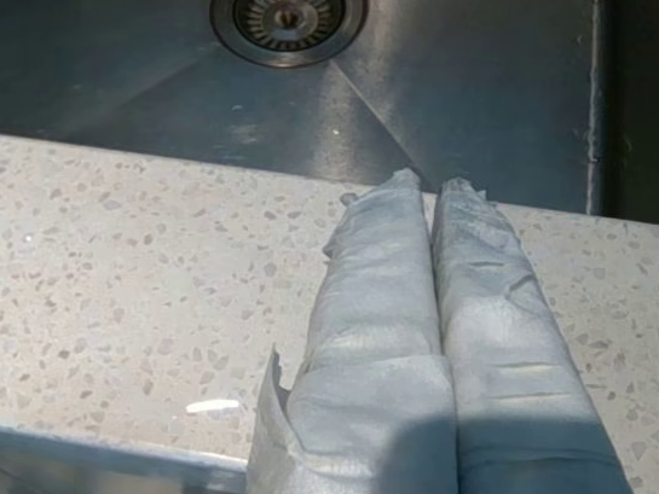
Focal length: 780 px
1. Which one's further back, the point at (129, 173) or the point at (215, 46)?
The point at (215, 46).
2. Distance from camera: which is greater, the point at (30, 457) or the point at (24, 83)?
The point at (24, 83).
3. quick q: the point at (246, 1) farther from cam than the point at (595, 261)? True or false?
True.
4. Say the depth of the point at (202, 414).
221 mm.
